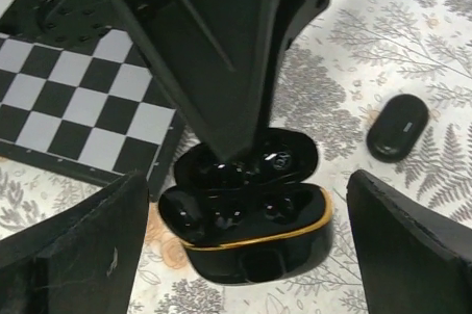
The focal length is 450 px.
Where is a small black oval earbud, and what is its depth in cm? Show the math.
Location: (398, 127)
Opposite edges: (377, 159), (417, 97)
Span in pixels = √((417 − 377)² + (159 − 97)²) = 74 px
True span ≈ 6.6 cm
Depth = focal length × true span ÷ span in pixels = 450 × 6.6 ÷ 74 = 40.1 cm
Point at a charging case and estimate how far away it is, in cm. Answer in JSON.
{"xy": [251, 229], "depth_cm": 15.0}
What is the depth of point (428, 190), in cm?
37.9
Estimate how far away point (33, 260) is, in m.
0.075
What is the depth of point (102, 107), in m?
0.432
